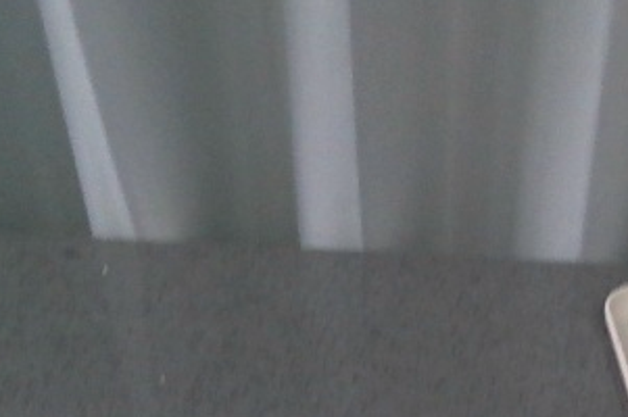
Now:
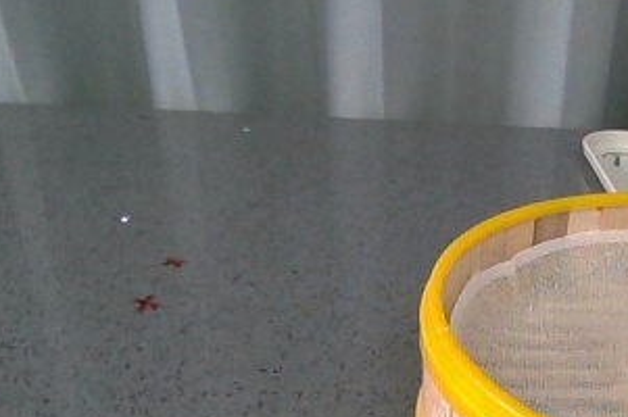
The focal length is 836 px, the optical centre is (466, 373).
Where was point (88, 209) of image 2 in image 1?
out of view
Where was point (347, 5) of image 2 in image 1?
[311, 125]
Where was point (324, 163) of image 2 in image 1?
[275, 338]
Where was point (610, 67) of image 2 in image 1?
out of view
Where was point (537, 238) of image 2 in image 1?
out of view
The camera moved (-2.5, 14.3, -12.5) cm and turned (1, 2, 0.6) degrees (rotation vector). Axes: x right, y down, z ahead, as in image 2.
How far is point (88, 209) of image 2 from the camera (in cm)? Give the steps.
In image 1: out of view, so can't triangulate
Depth ≈ 50.4 cm
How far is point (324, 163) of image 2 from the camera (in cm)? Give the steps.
In image 1: (275, 338)
Lens distortion: small
Without the rotation = (275, 338) rotated by (-1, -2, -0.6) degrees = (244, 355)
Parallax in y = 355 - 163 = 192 px
Pixels from centre = 355 - 373 = -18 px
Depth = (focal length * move down - pixels from centre * move ahead) / parallax = (836 * 14.3 - (-18) * (-12.5)) / 192 = (11954.8 - 225) / 192 = 11729.8 / 192 = 61.1 cm
